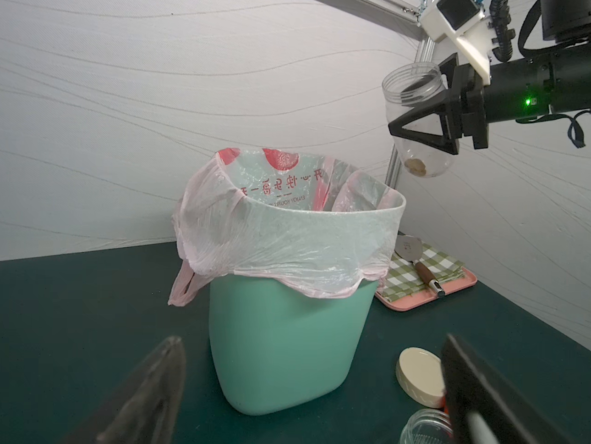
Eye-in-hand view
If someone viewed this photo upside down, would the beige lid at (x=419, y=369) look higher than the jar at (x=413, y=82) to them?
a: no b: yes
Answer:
b
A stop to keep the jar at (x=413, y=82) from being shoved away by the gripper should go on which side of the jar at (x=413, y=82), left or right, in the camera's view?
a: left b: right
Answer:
b
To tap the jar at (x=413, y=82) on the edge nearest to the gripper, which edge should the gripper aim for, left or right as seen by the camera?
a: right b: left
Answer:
b
